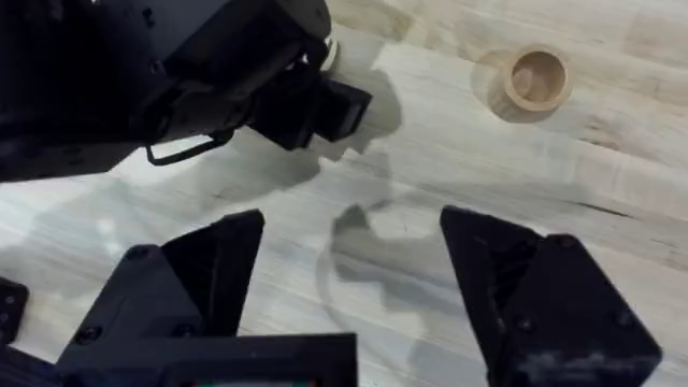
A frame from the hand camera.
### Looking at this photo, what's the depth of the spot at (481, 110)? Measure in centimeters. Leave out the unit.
39.3

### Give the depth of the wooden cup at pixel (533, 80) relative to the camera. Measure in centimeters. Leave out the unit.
37.6

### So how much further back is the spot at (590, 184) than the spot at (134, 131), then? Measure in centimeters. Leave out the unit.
19.1

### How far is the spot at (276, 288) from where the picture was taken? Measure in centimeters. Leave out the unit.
41.5

